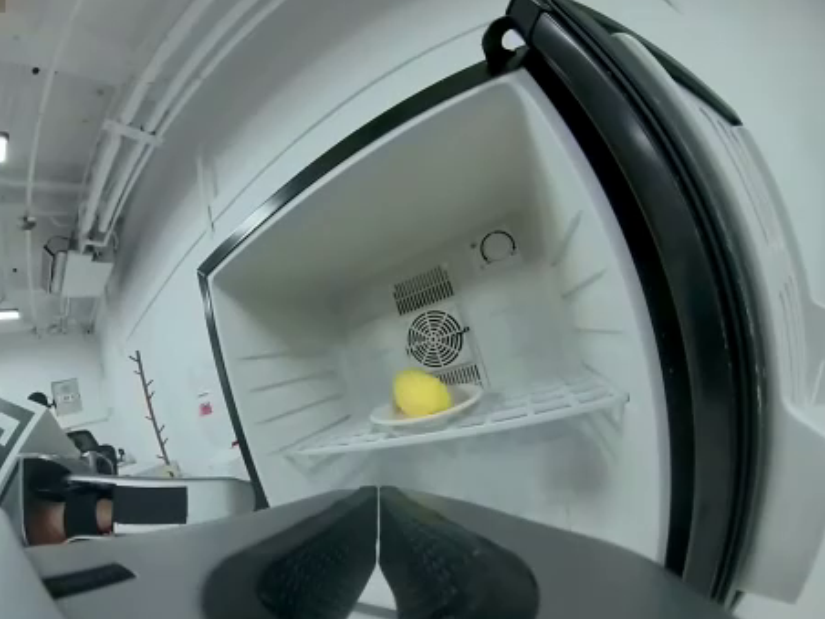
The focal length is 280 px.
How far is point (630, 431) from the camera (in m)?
0.160
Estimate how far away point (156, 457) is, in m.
2.075
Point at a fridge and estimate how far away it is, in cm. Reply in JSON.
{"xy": [334, 245], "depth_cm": 31.7}
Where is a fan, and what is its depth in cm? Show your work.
Position in the image: (431, 338)
Opposite edges: (414, 319), (456, 360)
Size in the image = sqrt((456 - 414)**2 + (360 - 319)**2) = 59 px
Real size ~ 8.3 cm
Distance = focal length * real size / size in the image = 280 * 8.3 / 59 = 39.4 cm
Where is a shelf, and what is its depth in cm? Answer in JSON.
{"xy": [543, 411], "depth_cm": 19.5}
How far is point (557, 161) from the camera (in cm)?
14.4
